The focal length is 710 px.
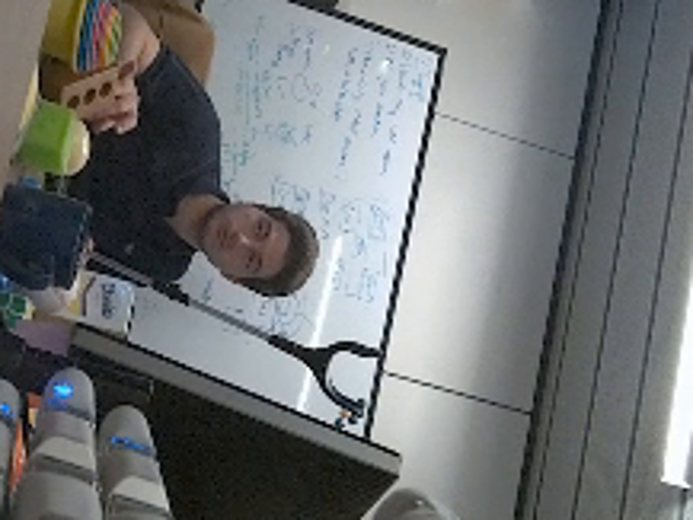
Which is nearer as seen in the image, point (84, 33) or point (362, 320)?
point (84, 33)

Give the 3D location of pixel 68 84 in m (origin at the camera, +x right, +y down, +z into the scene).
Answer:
(-0.324, -0.188, 0.804)

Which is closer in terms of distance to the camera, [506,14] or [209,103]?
[209,103]

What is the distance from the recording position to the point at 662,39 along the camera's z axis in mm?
2681

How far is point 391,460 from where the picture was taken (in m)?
0.751

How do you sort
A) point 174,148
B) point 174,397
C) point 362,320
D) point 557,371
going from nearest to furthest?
point 174,397
point 174,148
point 362,320
point 557,371

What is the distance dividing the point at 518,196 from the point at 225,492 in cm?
219.5

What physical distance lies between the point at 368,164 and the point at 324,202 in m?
0.186

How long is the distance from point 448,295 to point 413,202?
0.432m

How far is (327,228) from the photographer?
2.230 m

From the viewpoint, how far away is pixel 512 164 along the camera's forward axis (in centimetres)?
281.3

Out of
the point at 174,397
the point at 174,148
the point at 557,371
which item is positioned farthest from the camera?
the point at 557,371

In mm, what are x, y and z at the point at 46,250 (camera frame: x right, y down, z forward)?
(-291, -10, 649)

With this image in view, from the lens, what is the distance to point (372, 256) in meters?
2.263

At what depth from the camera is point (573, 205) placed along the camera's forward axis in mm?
2840

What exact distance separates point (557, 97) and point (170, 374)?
2.494 meters

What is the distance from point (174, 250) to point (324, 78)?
87.1cm

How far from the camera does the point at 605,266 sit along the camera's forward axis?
8.367 ft

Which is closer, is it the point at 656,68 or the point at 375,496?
the point at 375,496

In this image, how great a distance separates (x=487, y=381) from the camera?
2.618 metres

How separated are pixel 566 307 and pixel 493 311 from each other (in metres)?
0.239

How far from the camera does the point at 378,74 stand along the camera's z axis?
2.377m

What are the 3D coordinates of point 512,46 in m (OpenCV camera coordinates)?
(0.569, -0.703, 2.907)
